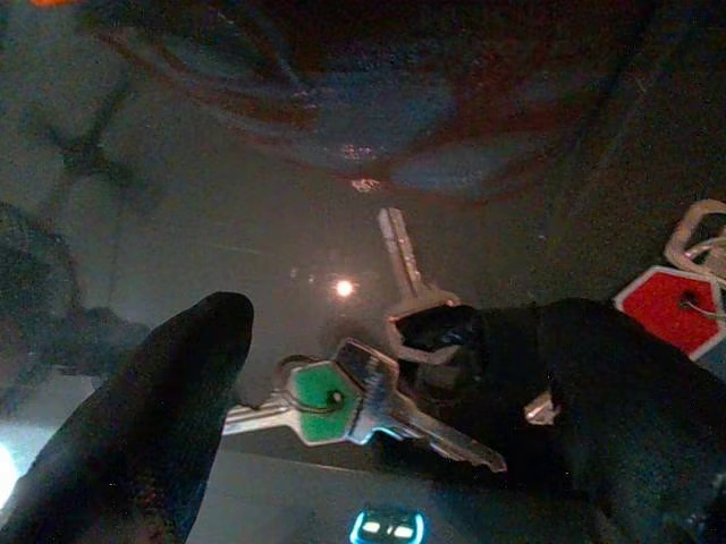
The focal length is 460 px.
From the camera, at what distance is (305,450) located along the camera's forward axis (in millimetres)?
132

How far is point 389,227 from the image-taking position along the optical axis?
0.139 m

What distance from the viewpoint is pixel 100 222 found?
163 millimetres

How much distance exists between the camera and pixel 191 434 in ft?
0.234

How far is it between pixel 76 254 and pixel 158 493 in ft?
0.425

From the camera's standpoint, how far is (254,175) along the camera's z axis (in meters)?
0.155

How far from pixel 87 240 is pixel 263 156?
0.232 ft

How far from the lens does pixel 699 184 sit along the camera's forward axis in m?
0.123

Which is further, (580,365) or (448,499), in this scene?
(448,499)

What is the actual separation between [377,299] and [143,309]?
82 mm

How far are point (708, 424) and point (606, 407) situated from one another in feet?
0.042

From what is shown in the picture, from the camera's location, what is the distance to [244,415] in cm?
12.2

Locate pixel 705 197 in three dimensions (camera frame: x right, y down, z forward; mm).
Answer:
(92, -18, 122)

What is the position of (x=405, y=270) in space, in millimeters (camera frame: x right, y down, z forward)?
(12, 1, 131)

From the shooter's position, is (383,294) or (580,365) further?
(383,294)

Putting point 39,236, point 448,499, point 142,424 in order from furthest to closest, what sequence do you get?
point 39,236
point 448,499
point 142,424

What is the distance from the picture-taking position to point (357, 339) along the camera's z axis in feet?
0.433

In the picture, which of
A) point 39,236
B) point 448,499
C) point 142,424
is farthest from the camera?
point 39,236

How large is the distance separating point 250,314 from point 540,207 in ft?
0.286

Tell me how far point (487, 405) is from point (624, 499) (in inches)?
2.37

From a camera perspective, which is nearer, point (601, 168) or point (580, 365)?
point (580, 365)

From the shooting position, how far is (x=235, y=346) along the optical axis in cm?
9.1

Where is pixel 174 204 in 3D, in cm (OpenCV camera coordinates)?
(-6.5, -2.1, 15.9)
